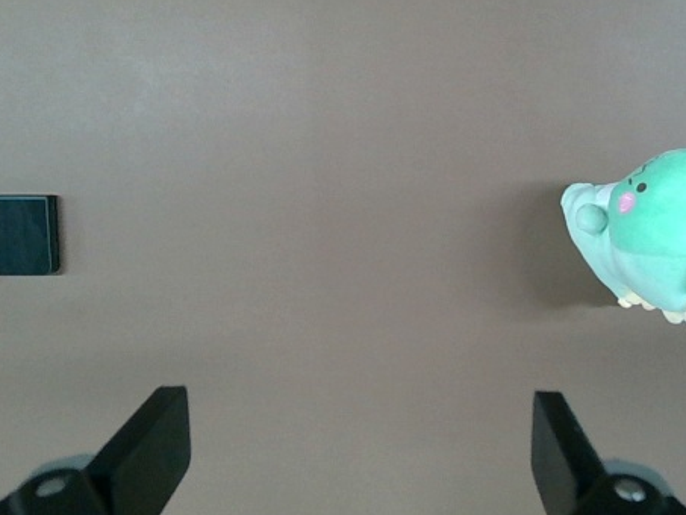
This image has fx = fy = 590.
Input: Relative to the gripper, how far over to the left or right is the green plush dinosaur near (665,234)?
Options: 20.4 centimetres left | 20.4 centimetres right
Output: 20.4 centimetres right
Input: What forward advance puts the fingertips level with the green plush dinosaur near (665,234)?
Options: 26.4 centimetres | 16.3 centimetres | 69.1 centimetres | 42.7 centimetres
Output: 26.4 centimetres
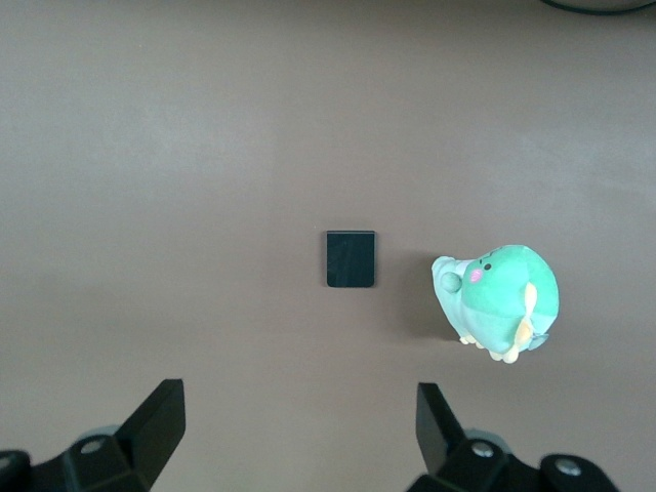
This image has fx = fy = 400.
Input: Relative to the gripper, how far over to the left or right is the green plush dinosaur near (497,297)?
Options: 19.5 centimetres right | 19.5 centimetres left
Output: 19.5 centimetres right
Input: What forward advance puts the fingertips level with the green plush dinosaur near (497,297)?
Options: 41.0 centimetres | 26.4 centimetres | 63.9 centimetres
Output: 26.4 centimetres
